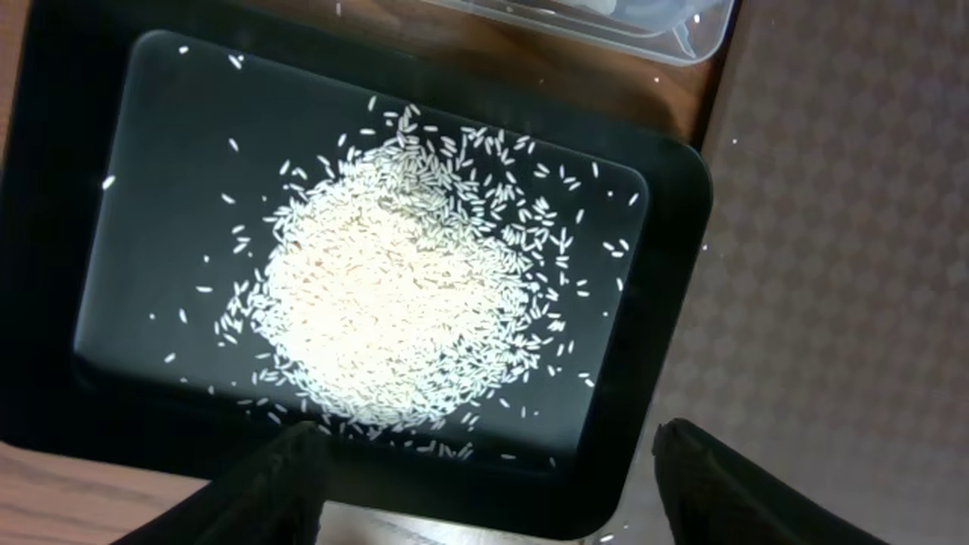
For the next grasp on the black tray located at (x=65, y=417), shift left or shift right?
Left, no doubt.
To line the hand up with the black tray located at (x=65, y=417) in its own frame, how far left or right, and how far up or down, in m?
You'd move 0.180 m left and 0.075 m down.
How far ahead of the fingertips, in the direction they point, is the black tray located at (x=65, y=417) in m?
Roughly 0.089 m.
